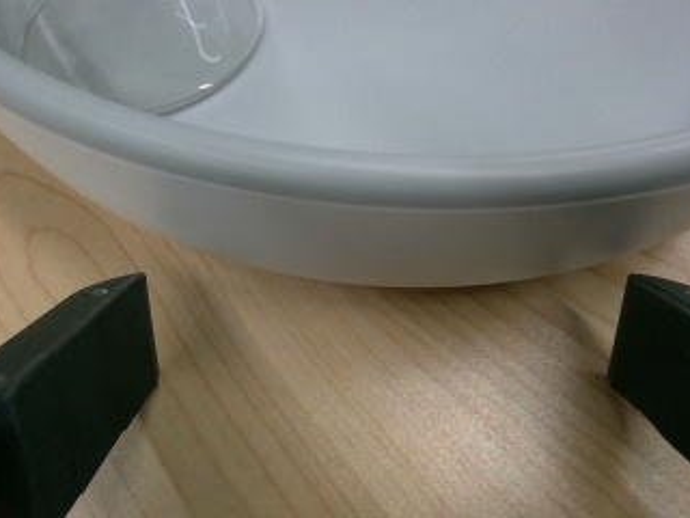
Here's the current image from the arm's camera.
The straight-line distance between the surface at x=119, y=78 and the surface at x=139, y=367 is 3.1 inches.
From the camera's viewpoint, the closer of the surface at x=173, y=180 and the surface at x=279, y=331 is the surface at x=173, y=180.
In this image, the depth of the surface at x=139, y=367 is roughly 3.0 inches.
